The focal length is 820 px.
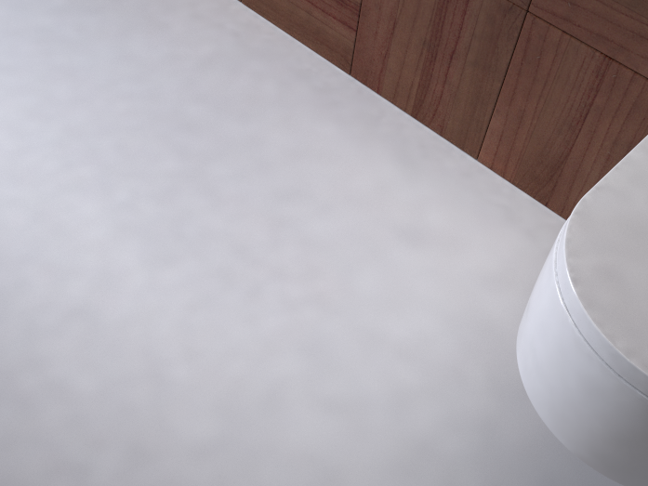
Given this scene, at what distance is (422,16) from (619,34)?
36 centimetres

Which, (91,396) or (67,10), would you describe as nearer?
(91,396)

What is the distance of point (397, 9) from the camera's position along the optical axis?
147 cm

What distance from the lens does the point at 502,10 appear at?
1.32 metres

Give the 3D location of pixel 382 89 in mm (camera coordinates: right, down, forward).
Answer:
(112, -295, 1609)

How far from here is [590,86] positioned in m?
1.28

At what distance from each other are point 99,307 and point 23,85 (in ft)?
1.80

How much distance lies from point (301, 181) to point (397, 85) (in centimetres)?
29

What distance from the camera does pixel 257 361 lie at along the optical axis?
1211 millimetres

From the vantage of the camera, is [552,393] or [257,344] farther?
[257,344]

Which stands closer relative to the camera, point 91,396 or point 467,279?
point 91,396

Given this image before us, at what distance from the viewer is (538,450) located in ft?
3.81

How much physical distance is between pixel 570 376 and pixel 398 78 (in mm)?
870

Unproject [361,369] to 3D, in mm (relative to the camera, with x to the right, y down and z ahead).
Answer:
(55, 188, 1218)

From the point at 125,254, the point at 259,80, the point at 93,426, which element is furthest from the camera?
the point at 259,80

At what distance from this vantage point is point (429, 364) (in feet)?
4.06

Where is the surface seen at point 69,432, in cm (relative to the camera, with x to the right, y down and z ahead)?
(-35, 26, 111)

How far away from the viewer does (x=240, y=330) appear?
4.07 feet

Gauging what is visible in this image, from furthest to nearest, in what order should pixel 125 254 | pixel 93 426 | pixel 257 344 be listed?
1. pixel 125 254
2. pixel 257 344
3. pixel 93 426

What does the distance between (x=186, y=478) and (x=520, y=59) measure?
827 mm

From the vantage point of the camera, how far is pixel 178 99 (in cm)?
156

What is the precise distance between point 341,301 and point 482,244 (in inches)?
10.8

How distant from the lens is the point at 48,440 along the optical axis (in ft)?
3.60
